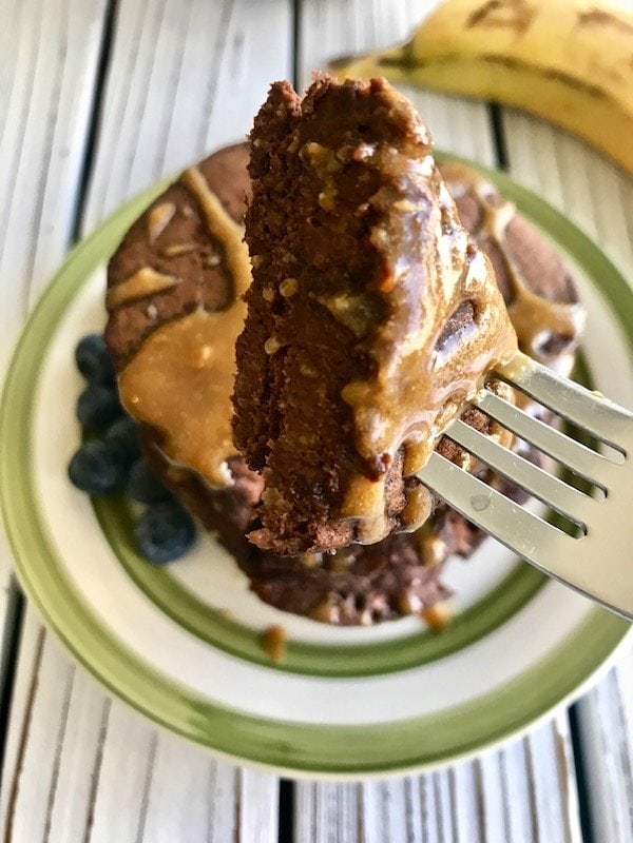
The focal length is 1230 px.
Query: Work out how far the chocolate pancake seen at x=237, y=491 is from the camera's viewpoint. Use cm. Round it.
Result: roughly 26 cm
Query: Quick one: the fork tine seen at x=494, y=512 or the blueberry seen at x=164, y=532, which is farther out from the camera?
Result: the blueberry
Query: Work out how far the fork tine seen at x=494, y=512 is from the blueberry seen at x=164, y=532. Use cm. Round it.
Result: roughly 8 cm
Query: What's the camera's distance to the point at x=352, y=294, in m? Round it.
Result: roughly 0.20 m
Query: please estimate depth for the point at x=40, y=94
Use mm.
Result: roughly 353 mm
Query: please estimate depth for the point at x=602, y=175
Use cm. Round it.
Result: roughly 34 cm
